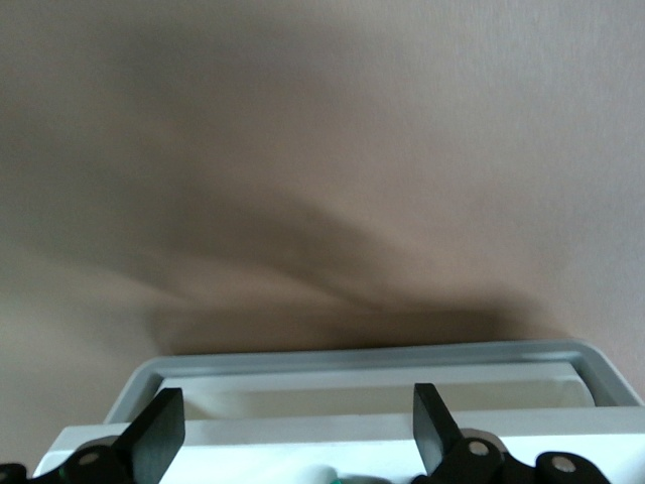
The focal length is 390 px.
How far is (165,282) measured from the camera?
0.229 metres

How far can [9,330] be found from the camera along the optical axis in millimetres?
259

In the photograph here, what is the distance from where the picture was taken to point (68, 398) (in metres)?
0.296

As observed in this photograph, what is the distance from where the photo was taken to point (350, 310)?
0.760ft

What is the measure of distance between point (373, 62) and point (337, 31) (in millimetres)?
19

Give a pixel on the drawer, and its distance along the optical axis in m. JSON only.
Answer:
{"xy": [353, 388], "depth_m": 0.228}

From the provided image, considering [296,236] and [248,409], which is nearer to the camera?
[296,236]

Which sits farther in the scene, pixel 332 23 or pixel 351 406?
pixel 351 406

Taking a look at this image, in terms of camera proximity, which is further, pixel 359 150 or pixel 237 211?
pixel 237 211

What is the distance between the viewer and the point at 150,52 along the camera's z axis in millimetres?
163

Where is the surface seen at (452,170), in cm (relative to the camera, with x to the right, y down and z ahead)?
(5.9, -3.5, 18.3)

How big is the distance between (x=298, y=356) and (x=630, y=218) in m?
0.193

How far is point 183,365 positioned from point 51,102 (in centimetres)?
16.0

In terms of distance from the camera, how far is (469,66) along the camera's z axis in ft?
0.521

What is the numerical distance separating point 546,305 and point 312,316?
135 millimetres

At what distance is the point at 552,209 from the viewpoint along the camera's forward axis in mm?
190

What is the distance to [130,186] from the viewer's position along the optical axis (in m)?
0.197

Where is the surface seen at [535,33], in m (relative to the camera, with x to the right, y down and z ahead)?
(0.082, -0.083, 0.151)
